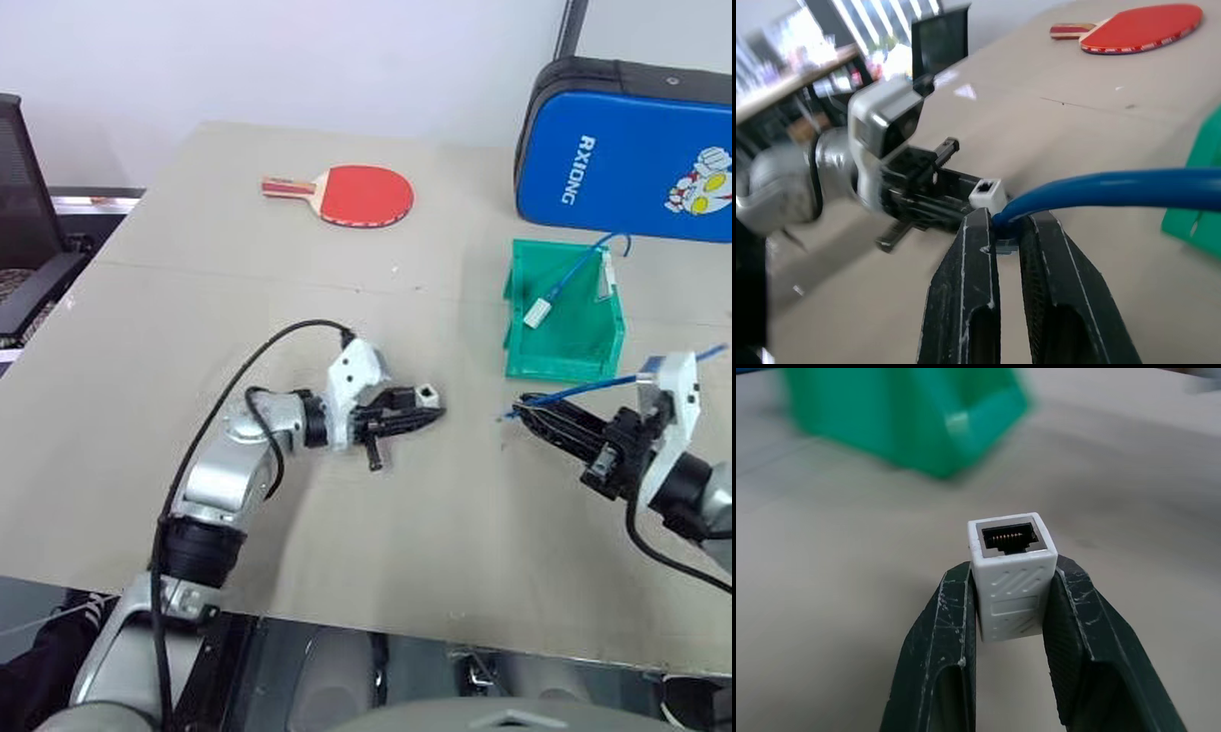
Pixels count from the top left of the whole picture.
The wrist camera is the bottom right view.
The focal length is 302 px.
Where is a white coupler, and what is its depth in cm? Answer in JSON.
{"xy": [1012, 572], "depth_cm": 7.6}
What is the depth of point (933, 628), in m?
0.064
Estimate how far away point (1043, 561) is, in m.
0.075
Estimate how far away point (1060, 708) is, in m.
0.070
